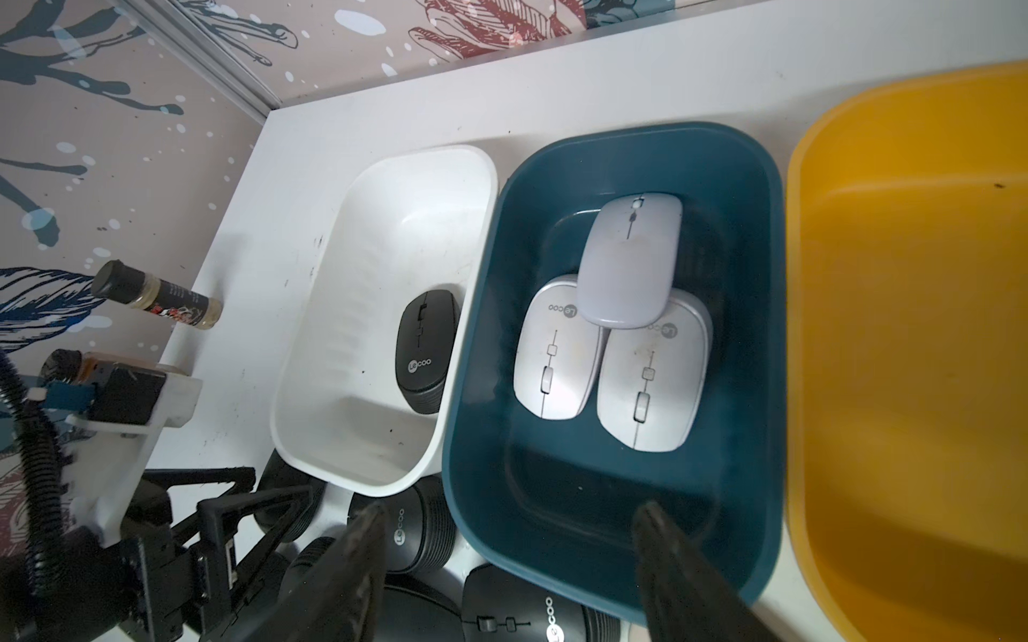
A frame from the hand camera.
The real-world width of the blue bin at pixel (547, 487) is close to 7 inches.
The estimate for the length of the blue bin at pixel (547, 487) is 10 inches.
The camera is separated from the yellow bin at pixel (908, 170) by 8 inches.
